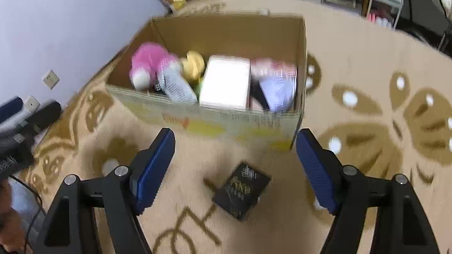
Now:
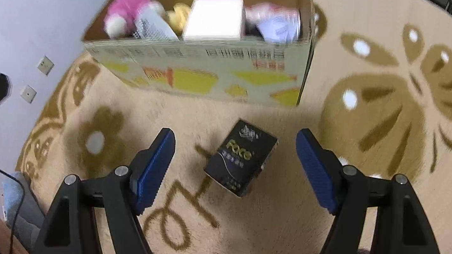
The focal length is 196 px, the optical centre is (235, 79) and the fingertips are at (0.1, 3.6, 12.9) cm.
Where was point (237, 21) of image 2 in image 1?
[245, 89]
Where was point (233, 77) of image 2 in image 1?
[239, 130]
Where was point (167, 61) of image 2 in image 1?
[186, 114]
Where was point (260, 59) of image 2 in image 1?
[261, 121]
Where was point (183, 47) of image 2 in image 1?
[202, 109]
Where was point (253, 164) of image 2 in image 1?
[251, 196]
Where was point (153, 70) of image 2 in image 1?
[171, 117]
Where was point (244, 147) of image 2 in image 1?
[244, 183]
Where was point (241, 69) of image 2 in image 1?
[245, 126]
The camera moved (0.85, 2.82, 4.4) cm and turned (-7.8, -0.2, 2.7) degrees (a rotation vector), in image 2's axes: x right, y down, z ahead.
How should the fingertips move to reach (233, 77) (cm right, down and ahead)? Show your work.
Same point in image 1: (239, 130)
Lens distortion: too large to triangulate
Depth by eye ≈ 16.6 cm
Right of the camera = (x - centre x) × depth / focal length = (233 - 235) × 16.6 / 196 = -0.2 cm
Down from the camera = (y - centre y) × depth / focal length = (77 - 79) × 16.6 / 196 = -0.2 cm
From the fingertips = (right, down, depth) - fingertips = (-0.2, -0.2, 16.6) - (0.1, 3.6, 12.9) = (-0.3, -3.8, 3.7) cm
Between the fingers? no
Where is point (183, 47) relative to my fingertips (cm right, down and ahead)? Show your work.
Same point in image 1: (202, 109)
Lens distortion: small
Without the rotation = (202, 109) rotated by (7.8, 0.2, -2.7) degrees = (204, 84)
Shift in y = 84 - 47 = 37 px
Pixels from centre = 84 - 79 = 5 px
Depth = (focal length × move down - pixels from centre × move ahead) / shift = (196 × 2.82 - 5 × 4.4) / 37 = (552.72 - 22) / 37 = 530.72 / 37 = 14.3 cm
Right of the camera ≈ -4.0 cm
Down from the camera ≈ -2.5 cm
From the fingertips = (right, down, depth) - fingertips = (-4.0, -2.5, 14.3) - (0.1, 3.6, 12.9) = (-4.1, -6.1, 1.4) cm
Between the fingers? no
